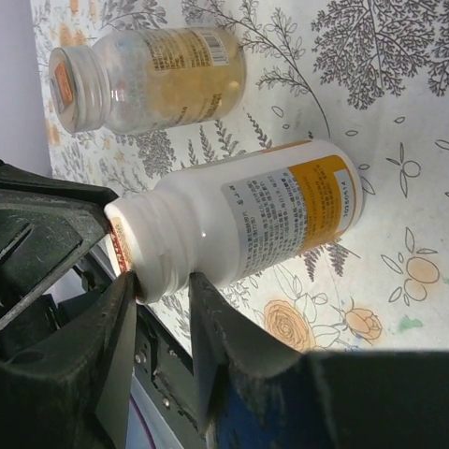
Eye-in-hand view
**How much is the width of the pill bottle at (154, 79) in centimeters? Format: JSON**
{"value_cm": 4.8}

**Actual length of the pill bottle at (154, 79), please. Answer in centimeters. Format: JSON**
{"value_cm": 10.1}

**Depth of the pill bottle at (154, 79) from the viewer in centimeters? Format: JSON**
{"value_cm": 19.2}

